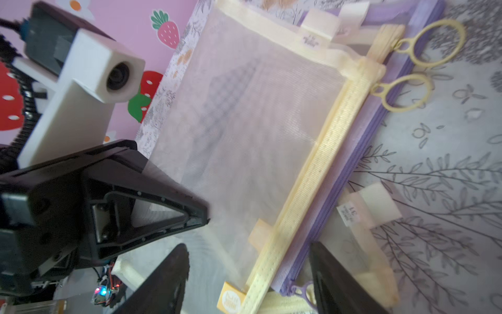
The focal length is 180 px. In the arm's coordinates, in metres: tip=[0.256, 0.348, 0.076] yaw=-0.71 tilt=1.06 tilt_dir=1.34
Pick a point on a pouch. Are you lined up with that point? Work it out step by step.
Pouch: pixel (245, 122)
Where the gripper would land if lowered vertically: (280, 252)
Error right in the picture ≈ -0.001 m
Error up in the picture ≈ 0.076 m
Picture right, in the arm's axes = (cos(yaw), sin(yaw)) = (cos(-0.71), sin(-0.71)) = (0.758, -0.652)
Picture up, in the arm's axes = (-sin(yaw), cos(yaw)) = (0.652, 0.758)
Move = error right × picture right + error up × picture up = -0.001 × (0.758, -0.652) + 0.076 × (0.652, 0.758) = (0.049, 0.058) m
Target = tip + move = (0.256, 0.348) + (0.049, 0.058) = (0.305, 0.406) m
Length of the move = √(0.049² + 0.058²) = 0.076 m
Lined up (within 0.02 m)? 0.076 ≥ 0.02, so no
